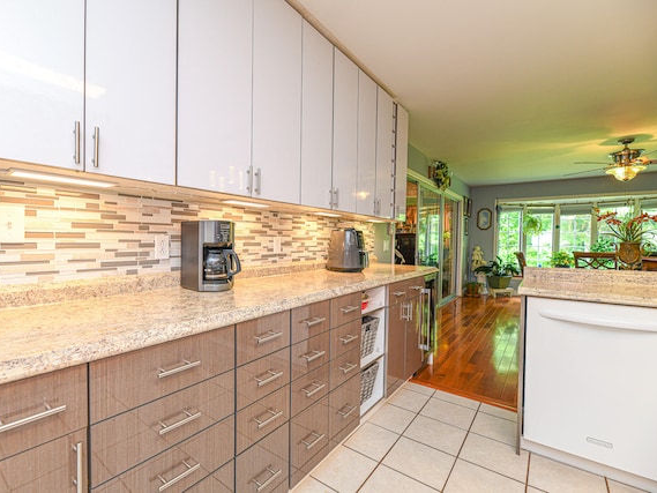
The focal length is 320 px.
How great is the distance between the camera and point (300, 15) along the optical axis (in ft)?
5.91

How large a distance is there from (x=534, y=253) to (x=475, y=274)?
128 cm

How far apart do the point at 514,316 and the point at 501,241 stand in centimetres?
270

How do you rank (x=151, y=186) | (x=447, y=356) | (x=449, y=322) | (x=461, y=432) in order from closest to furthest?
(x=151, y=186) → (x=461, y=432) → (x=447, y=356) → (x=449, y=322)

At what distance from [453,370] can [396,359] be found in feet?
3.11

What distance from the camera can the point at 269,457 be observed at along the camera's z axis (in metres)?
1.28

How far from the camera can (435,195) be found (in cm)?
555

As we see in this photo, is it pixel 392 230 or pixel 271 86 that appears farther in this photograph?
pixel 392 230

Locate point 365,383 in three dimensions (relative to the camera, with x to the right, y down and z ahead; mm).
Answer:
(236, 886, 2087)

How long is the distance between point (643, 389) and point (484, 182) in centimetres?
621

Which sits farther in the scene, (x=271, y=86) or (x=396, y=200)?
(x=396, y=200)

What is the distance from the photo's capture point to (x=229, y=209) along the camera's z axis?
1.84 metres

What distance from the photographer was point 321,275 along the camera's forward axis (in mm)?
2218

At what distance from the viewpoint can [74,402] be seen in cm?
73

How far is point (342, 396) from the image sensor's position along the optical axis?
1742mm

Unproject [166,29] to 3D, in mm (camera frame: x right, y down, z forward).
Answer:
(-589, -789, 1158)

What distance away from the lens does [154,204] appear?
4.89 ft

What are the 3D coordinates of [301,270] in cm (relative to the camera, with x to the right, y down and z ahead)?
(-20, 18, 235)

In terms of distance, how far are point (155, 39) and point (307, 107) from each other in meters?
0.90

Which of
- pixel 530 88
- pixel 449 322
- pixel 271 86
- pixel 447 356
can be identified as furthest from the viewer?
pixel 449 322

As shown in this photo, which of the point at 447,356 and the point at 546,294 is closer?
the point at 546,294

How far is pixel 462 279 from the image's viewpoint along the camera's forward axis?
6.91 meters

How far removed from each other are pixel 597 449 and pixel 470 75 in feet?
8.15
